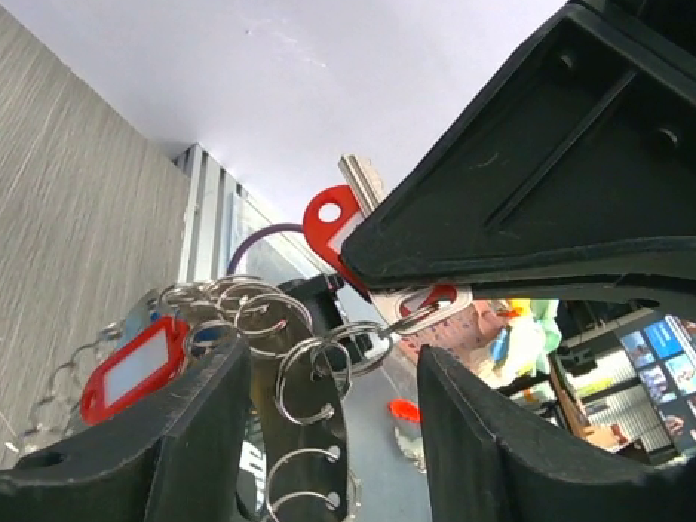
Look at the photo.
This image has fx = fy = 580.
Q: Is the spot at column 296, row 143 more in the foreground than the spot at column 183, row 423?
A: No.
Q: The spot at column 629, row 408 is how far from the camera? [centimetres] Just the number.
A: 348.0
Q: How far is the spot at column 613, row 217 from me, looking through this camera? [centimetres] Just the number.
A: 13.8
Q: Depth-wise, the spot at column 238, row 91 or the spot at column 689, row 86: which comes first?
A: spot at column 689, row 86
